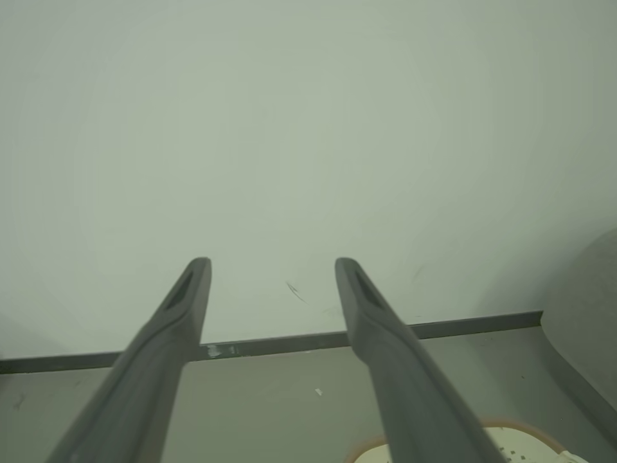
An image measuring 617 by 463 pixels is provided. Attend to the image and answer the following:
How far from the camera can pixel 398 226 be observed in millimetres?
597

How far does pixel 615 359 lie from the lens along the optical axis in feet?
1.523

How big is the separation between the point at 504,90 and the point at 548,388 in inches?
21.66

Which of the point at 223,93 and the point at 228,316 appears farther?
the point at 228,316

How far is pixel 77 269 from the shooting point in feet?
1.854

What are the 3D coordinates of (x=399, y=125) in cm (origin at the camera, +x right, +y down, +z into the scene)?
(14.3, -16.9, 50.5)

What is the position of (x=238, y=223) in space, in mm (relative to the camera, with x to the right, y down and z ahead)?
(-126, -15, 557)

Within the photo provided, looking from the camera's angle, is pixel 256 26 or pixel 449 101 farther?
pixel 449 101

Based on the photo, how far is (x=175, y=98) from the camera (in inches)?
17.56

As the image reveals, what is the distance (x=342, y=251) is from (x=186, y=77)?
396 millimetres

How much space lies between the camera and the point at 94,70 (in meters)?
0.413

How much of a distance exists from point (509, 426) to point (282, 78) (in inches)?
22.20

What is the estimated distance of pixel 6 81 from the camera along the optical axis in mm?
401

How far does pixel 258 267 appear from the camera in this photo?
608mm

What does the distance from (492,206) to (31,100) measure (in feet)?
2.584

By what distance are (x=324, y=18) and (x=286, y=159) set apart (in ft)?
0.674

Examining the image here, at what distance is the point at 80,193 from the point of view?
49.6cm

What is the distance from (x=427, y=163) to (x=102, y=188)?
550 mm

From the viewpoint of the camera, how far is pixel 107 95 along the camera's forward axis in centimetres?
43.1

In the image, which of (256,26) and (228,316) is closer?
(256,26)

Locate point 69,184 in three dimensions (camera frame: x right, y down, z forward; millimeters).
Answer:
(-402, -79, 486)
